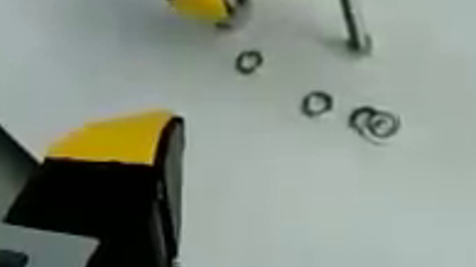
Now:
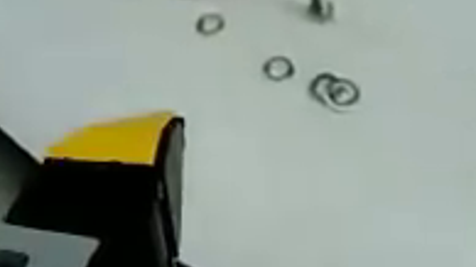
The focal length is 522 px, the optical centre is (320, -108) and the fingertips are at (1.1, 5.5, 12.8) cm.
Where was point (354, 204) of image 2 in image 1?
[391, 234]
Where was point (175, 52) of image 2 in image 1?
[213, 90]
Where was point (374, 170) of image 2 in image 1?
[411, 199]
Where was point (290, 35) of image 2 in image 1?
[328, 70]
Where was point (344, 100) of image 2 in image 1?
[383, 132]
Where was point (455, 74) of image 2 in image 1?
out of view
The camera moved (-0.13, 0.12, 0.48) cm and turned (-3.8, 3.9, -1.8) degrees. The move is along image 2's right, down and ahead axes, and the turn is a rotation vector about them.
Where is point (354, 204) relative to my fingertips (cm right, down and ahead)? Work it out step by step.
Same point in image 1: (391, 234)
Lens distortion: too large to triangulate
Depth ≈ 22.9 cm
Right of the camera ≈ 1.7 cm
Down from the camera ≈ 15.8 cm
Offset = (right, down, depth) - fingertips = (1.7, 15.8, 22.9) - (1.1, 5.5, 12.8) = (0.6, 10.3, 10.1) cm
Between the fingers? no
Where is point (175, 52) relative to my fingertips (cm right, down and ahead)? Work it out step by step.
Same point in image 1: (213, 90)
Lens distortion: too large to triangulate
Depth ≈ 31.6 cm
Right of the camera ≈ -9.4 cm
Down from the camera ≈ 10.4 cm
Offset = (right, down, depth) - fingertips = (-9.4, 10.4, 31.6) - (1.1, 5.5, 12.8) = (-10.5, 4.9, 18.8) cm
Between the fingers? no
